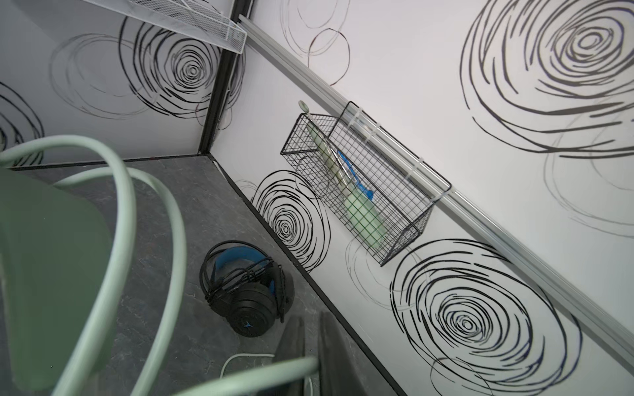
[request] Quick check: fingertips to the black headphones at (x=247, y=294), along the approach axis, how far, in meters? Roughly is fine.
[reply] About 0.24 m
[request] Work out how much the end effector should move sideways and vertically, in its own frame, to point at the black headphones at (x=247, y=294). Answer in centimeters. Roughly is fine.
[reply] 12 cm to the left, 27 cm down
